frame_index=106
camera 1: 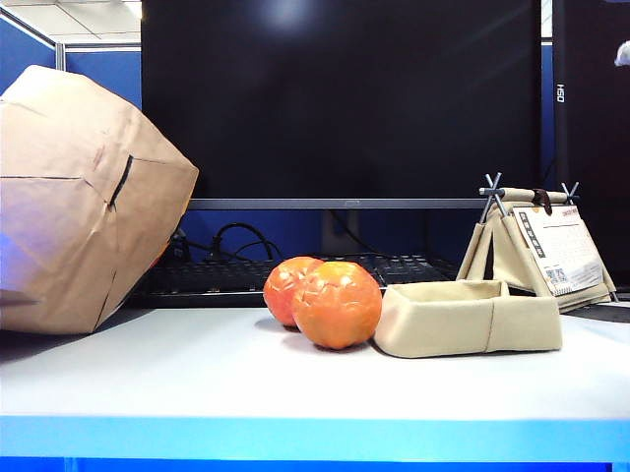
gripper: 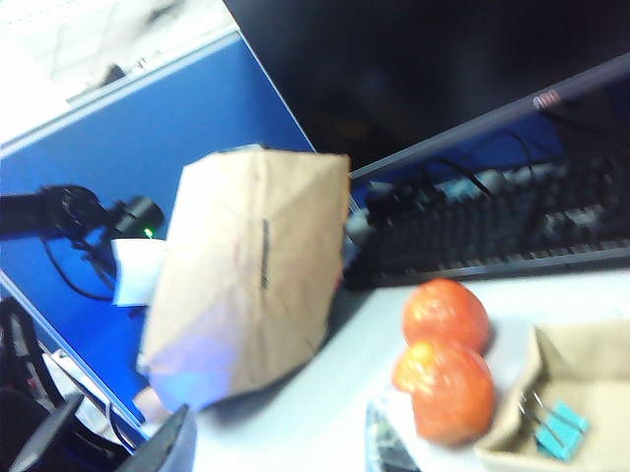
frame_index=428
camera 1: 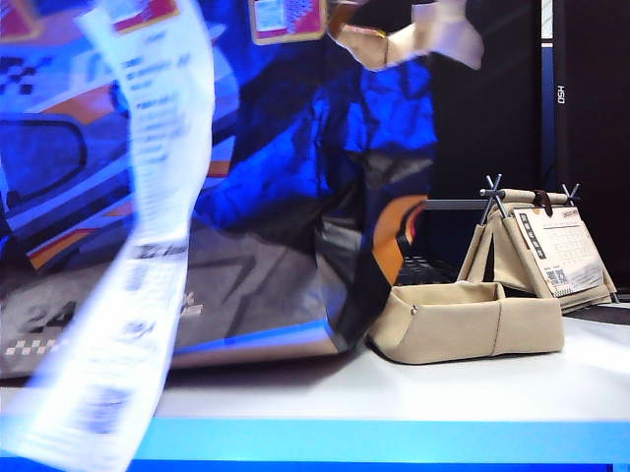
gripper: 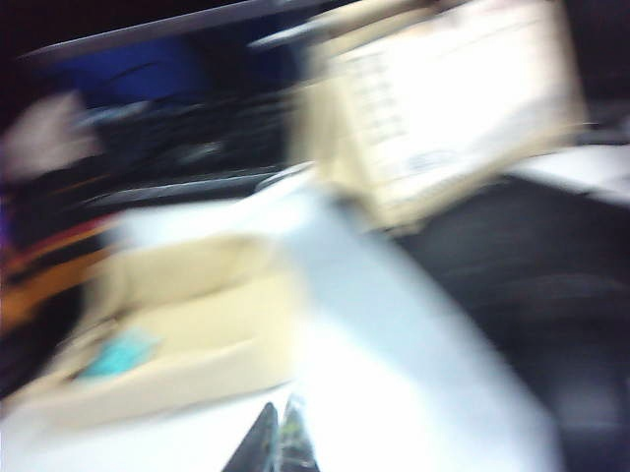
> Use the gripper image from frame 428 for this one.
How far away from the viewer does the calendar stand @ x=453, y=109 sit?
33 centimetres
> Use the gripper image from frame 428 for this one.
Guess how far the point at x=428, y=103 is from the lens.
32 centimetres
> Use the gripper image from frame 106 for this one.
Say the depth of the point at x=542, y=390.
33 centimetres
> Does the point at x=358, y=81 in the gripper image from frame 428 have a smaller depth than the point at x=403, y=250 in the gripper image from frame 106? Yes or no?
yes
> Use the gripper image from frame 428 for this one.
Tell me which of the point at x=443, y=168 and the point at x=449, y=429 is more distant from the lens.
the point at x=443, y=168
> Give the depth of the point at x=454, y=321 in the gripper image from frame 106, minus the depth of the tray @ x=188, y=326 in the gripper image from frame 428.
8 centimetres
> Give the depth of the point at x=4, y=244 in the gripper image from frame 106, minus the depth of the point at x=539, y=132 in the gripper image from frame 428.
26 centimetres
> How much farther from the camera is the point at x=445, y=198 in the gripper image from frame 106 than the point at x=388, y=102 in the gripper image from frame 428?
35 centimetres
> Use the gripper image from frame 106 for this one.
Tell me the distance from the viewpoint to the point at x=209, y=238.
49 centimetres
